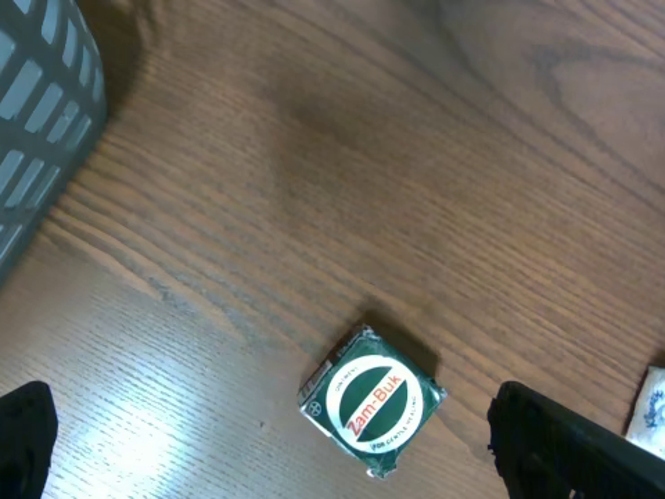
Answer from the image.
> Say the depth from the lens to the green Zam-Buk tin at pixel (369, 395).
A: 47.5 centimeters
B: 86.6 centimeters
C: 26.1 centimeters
C
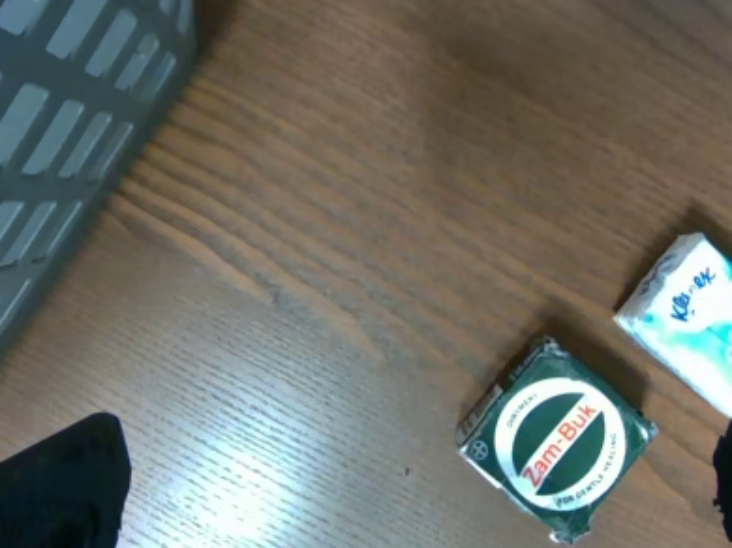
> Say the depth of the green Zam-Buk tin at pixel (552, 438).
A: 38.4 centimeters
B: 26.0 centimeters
B
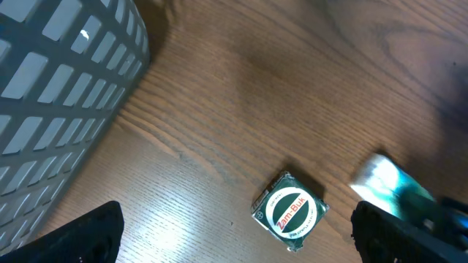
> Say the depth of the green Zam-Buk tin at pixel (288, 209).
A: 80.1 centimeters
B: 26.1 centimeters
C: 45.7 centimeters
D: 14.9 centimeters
B
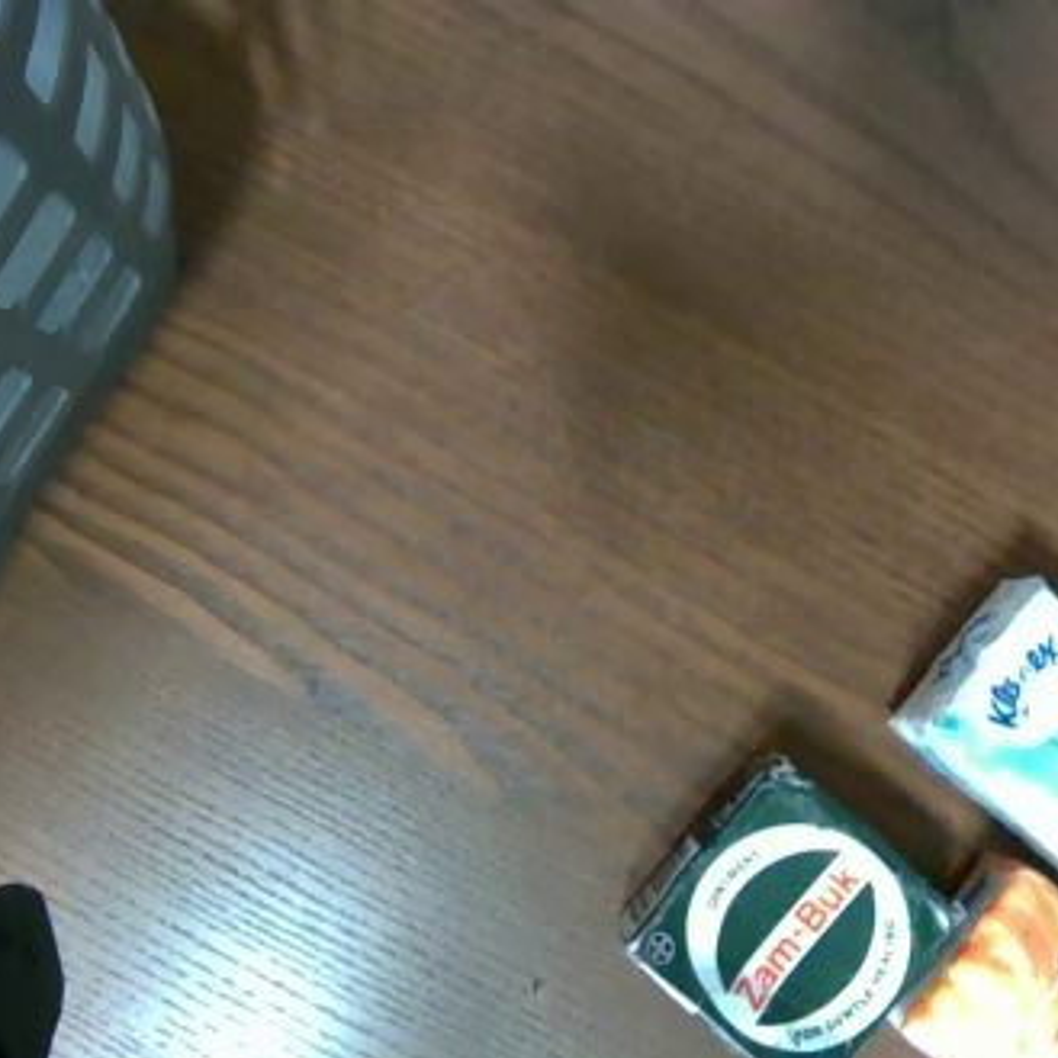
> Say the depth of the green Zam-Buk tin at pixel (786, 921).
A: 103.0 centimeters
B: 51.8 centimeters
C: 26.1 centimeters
C
